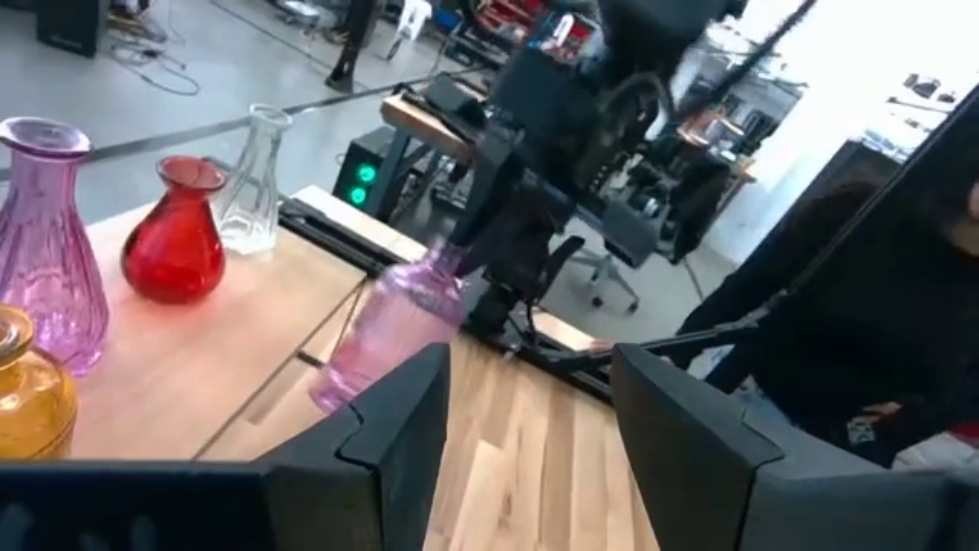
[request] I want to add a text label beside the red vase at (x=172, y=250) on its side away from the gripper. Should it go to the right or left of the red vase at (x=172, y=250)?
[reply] Left.
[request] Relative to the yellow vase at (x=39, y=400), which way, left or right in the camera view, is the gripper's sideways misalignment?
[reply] Right.
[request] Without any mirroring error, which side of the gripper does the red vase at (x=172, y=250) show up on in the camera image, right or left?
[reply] Left.
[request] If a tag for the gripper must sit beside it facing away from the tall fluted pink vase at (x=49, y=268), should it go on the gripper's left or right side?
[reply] Right.
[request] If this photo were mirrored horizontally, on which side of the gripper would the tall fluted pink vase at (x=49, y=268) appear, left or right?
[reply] Right.
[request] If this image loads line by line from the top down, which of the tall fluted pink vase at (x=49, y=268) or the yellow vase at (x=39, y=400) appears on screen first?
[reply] The tall fluted pink vase.
